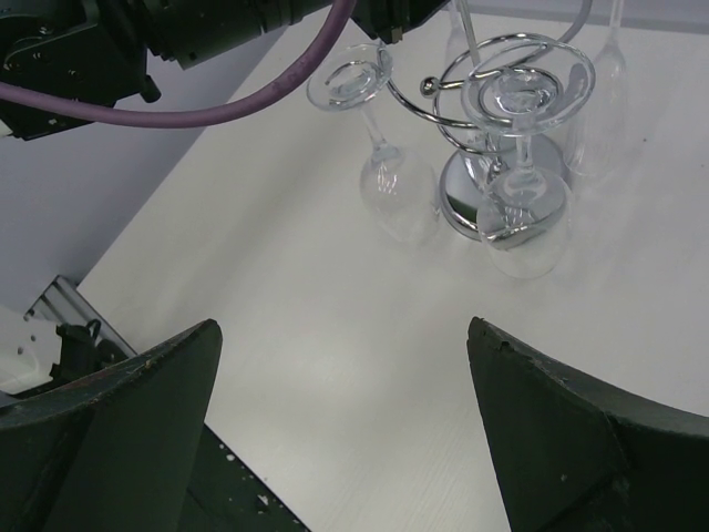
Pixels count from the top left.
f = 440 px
Relative to the camera, the spot at pixel <296, 228> sits at a depth of sixty centimetres.
In this image, the depth of the spot at pixel <640, 407> is roughly eight centimetres.
The camera depth at the spot at pixel <439, 309> is forty-eight centimetres.
The estimated depth of the spot at pixel <100, 74> from the camera is twenty-one centimetres.
From the lens, the spot at pixel <173, 357> is about eleven centimetres away.
From the viewpoint of this photo, the spot at pixel <13, 227> is sixty-eight centimetres away.
The camera sees the spot at pixel <61, 321> at a depth of seventy centimetres.
